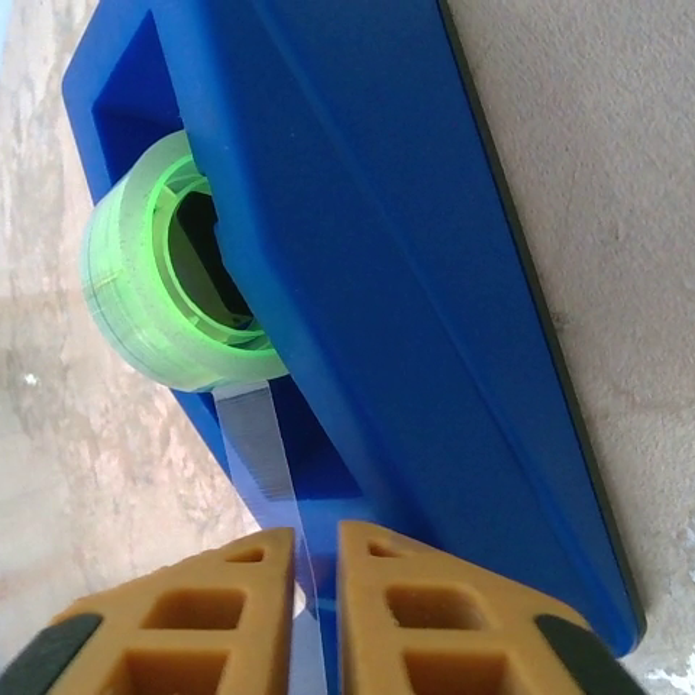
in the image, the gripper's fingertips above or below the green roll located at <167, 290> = below
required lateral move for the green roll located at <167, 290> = left
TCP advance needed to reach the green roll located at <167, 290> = 0.011 m
